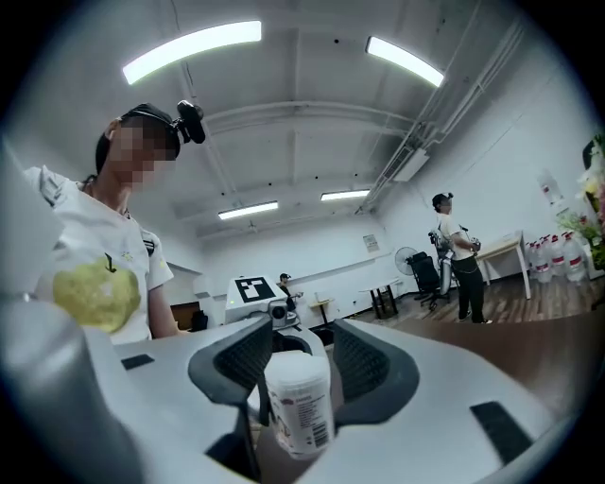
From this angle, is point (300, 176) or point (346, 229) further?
point (346, 229)

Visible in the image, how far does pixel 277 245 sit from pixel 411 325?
11.680 feet

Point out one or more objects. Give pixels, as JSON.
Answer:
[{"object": "labelled container", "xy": [298, 402]}]

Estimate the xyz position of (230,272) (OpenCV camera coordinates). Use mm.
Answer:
(-1954, 657, 3605)

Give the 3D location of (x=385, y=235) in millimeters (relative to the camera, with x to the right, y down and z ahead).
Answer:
(2636, -402, 4188)

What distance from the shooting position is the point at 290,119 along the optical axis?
166.2 cm

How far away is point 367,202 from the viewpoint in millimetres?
3738

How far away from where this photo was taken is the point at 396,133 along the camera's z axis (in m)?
1.96

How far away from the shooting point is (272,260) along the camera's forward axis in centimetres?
376.1

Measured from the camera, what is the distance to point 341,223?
165.56 inches

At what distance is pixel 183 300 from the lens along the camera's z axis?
9.219 feet

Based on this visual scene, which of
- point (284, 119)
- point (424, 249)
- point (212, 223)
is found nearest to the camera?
point (284, 119)

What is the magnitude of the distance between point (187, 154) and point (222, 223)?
2.07m

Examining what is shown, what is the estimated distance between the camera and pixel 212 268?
358.8 centimetres

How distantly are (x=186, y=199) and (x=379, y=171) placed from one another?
4.59m

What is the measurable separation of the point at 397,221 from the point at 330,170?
2400mm

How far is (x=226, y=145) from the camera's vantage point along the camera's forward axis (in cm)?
185.3

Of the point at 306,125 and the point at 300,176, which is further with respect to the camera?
the point at 300,176
